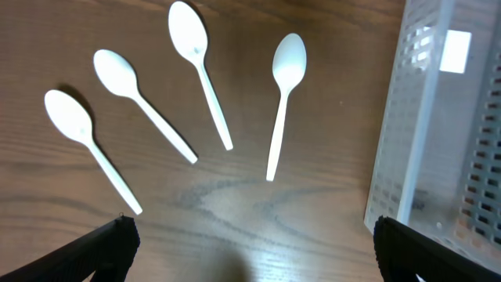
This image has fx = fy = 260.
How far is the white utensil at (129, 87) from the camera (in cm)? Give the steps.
Physical size ≈ 15.4 cm
Opposite edges: (95, 53), (190, 148)
Size in the image = √((190 − 95)² + (148 − 53)²) = 134 px
Distance from the camera = focal length × physical size ÷ size in the image = 260 × 15.4 ÷ 134 = 29.9 cm
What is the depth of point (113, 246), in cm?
8.2
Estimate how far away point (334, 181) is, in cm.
30.0
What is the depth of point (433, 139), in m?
0.293
